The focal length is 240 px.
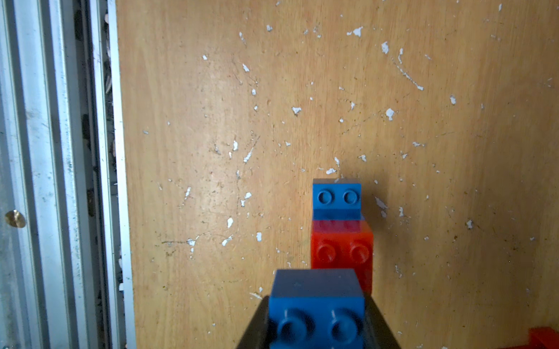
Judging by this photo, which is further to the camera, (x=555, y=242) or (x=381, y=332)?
(x=555, y=242)

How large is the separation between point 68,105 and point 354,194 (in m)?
0.26

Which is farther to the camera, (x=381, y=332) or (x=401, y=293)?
(x=401, y=293)

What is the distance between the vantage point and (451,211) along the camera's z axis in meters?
0.19

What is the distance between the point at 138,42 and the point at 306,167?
17.3 cm

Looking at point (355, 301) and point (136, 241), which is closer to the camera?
point (355, 301)

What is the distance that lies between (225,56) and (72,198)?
18.9 centimetres

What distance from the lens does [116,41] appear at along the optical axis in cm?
23.8

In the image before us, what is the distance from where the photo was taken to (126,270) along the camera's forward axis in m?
0.28

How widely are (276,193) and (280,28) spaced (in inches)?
5.05

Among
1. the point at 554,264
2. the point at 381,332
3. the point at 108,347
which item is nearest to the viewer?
the point at 381,332

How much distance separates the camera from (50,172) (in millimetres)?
246

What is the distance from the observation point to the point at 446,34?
17.4cm

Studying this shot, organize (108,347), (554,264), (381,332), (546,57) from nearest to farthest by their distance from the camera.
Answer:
(381,332) < (546,57) < (554,264) < (108,347)

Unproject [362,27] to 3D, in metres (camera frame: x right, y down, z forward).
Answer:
(0.067, -0.110, 0.184)

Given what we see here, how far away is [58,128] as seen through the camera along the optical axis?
24.0 centimetres

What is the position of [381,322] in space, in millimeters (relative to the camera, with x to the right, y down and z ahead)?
(32, 43, 71)

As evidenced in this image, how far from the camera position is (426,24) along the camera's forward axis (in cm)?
17.5

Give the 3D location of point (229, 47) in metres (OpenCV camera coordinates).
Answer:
(-0.040, -0.099, 0.204)

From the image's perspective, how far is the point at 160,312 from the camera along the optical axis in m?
0.26

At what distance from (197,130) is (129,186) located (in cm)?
8.2

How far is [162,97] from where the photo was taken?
0.22 m

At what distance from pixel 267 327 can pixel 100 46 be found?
277mm
